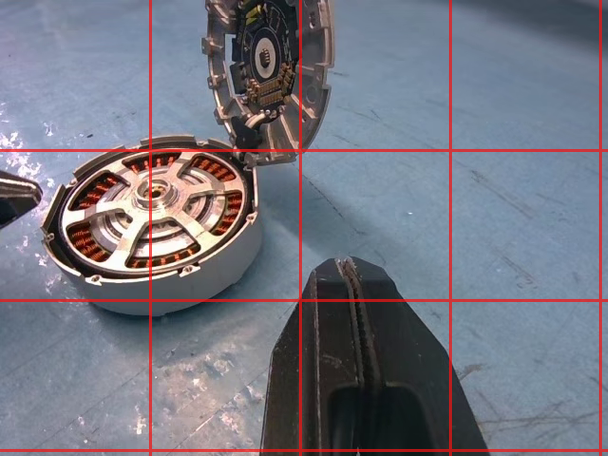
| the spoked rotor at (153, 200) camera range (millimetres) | 163 |
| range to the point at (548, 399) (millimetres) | 145 |
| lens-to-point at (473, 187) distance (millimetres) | 228 |
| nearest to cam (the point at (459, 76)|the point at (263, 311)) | point at (263, 311) |
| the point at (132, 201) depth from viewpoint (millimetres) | 167 |
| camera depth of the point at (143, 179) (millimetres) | 176 |
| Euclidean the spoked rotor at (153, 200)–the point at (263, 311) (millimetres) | 68 |
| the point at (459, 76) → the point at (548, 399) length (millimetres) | 271 |
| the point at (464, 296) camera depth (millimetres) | 176 |
